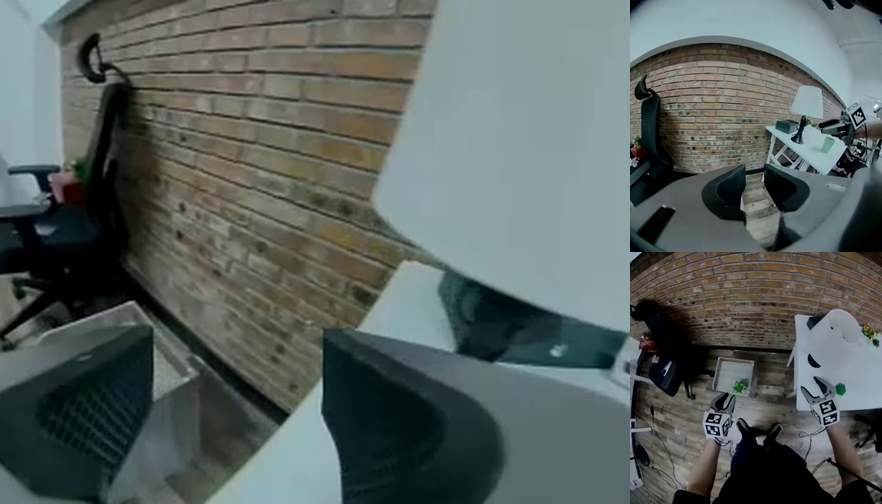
Point [462, 286] is it farther from camera than point [280, 12]? Write 1 for yes and 0 for no. Answer: 0
Point [228, 102] — depth, in m? Just the number. Answer: 0.708
Would point [102, 401] be farther from the viewpoint than point [351, 182]? Write 1 for yes and 0 for no. Answer: 0
Is point [366, 90] set back farther from the camera than point [94, 303]? Write 1 for yes and 0 for no. Answer: 0
How far is point [102, 401] to point [366, 90], in m? Just the number. Answer: 0.610
